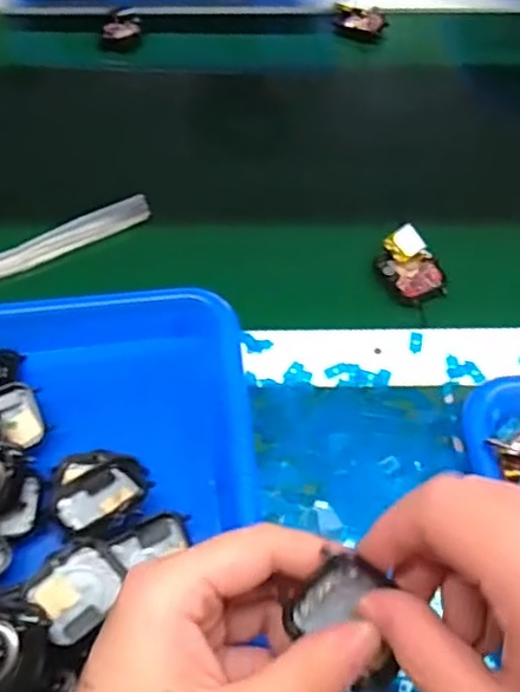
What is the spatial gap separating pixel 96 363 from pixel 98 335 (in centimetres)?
1.7

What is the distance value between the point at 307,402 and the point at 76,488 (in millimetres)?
133

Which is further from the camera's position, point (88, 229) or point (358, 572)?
point (88, 229)

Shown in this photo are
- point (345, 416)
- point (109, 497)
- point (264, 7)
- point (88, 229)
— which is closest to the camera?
point (109, 497)

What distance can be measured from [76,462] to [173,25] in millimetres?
455

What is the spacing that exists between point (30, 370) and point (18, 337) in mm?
21

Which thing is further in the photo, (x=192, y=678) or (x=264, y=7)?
(x=264, y=7)

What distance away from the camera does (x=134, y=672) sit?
227mm

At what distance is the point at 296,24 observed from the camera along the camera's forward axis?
2.263 feet

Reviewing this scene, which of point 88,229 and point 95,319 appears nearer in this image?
point 95,319

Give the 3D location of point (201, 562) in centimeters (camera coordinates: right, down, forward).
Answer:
(-1.9, 7.1, 24.2)

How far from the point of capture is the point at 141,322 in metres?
0.432

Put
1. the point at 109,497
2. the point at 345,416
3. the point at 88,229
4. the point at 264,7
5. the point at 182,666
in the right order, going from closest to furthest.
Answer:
the point at 182,666 < the point at 109,497 < the point at 345,416 < the point at 88,229 < the point at 264,7

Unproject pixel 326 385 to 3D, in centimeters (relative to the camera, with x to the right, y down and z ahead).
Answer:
(3.9, 2.3, 41.8)

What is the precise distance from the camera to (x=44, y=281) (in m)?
0.490

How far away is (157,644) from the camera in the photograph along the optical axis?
9.03 inches

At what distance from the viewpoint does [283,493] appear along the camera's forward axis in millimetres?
381

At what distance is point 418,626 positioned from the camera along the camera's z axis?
9.02 inches

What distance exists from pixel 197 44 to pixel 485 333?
430mm

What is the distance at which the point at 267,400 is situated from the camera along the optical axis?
411 millimetres

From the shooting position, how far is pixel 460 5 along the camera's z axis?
68.4 centimetres

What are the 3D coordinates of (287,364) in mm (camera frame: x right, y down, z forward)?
(17, 11, 427)

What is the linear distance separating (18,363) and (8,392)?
1.36 inches
